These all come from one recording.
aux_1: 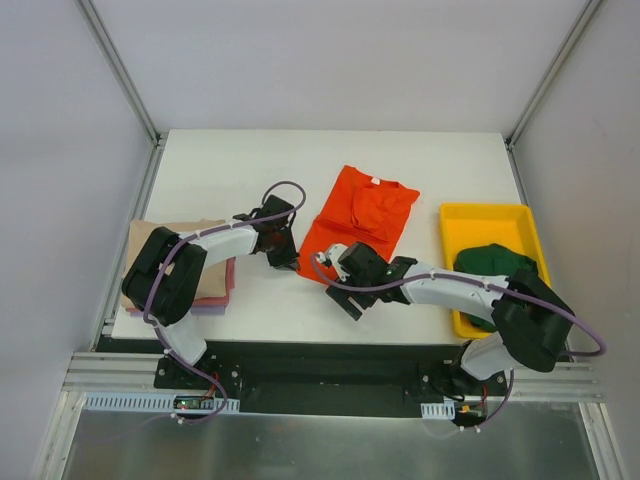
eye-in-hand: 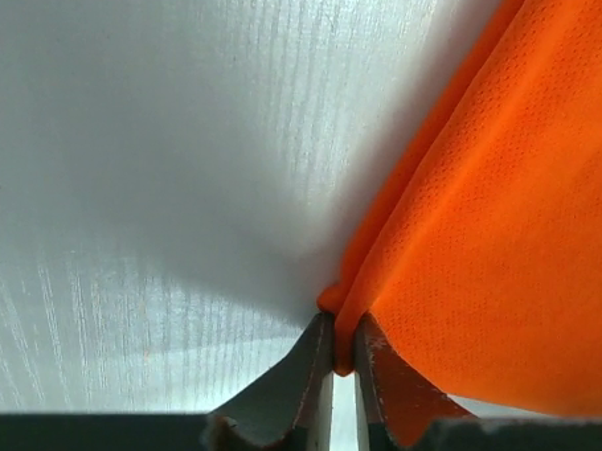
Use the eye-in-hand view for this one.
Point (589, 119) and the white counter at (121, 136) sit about 114 mm from each other.
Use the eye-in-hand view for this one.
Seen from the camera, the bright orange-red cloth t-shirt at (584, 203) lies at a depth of 149 mm.
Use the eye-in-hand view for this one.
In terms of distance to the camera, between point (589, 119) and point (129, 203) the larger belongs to point (589, 119).
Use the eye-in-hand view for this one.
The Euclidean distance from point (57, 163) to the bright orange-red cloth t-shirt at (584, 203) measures 138 mm.
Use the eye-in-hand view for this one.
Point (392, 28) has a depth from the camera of 107 mm.
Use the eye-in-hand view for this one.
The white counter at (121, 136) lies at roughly 105 mm from the camera.
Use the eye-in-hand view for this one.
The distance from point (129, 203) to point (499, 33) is 88 mm.
